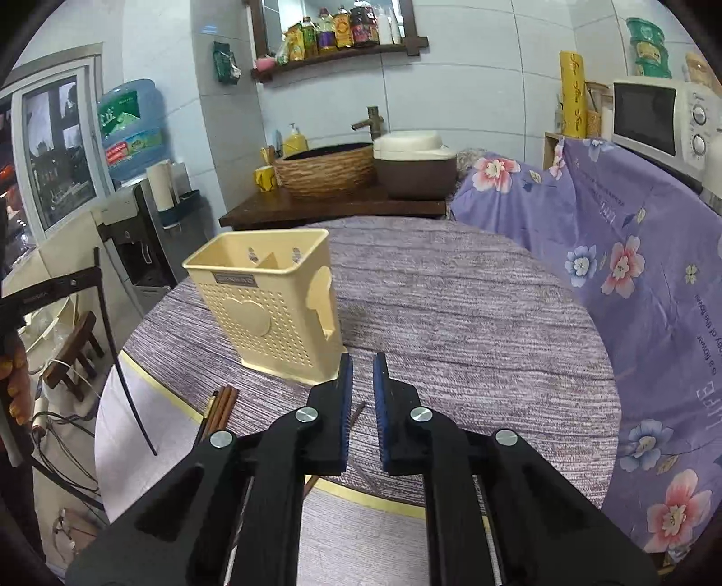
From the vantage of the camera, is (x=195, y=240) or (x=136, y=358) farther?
(x=195, y=240)

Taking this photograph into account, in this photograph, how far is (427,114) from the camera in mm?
957

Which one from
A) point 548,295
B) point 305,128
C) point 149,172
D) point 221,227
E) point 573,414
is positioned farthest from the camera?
point 305,128

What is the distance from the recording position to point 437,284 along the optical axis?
410mm

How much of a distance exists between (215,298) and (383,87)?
43.48 inches

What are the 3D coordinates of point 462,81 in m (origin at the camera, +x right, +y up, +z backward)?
(0.405, 0.847, -0.831)

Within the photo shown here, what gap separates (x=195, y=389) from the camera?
29.7 cm

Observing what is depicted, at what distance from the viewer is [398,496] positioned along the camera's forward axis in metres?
0.183

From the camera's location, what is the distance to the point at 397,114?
38.70 inches

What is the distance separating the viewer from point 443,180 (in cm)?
69.2

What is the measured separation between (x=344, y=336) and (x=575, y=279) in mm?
716

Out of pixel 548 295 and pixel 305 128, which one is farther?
pixel 305 128

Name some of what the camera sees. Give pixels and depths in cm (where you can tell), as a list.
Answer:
- table [474,316]: 34.5 cm
- basket [266,311]: 23.4 cm
- flowered purple cover [632,253]

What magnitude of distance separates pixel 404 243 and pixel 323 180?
0.421m

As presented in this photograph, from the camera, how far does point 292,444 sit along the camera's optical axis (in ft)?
0.214

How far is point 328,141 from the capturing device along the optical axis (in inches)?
43.59

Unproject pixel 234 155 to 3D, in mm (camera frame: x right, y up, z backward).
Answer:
(-516, 549, -948)

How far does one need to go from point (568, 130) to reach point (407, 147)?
673 millimetres
